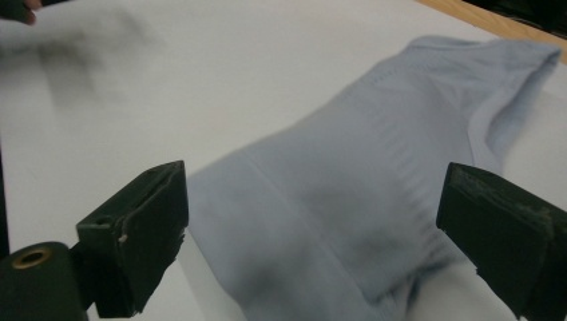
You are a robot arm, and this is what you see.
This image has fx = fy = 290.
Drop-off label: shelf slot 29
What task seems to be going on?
Probably picking up or folding fabric.
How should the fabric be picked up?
Pinch a raised fold or edge gently.
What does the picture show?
A greyish-blue piece of fabric lies rumpled on a white surface, between the dark jaws of a gripper.
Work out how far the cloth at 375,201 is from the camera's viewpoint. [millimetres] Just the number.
189
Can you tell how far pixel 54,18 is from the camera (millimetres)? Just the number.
399
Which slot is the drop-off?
Shelf slot 29
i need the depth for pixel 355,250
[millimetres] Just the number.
171
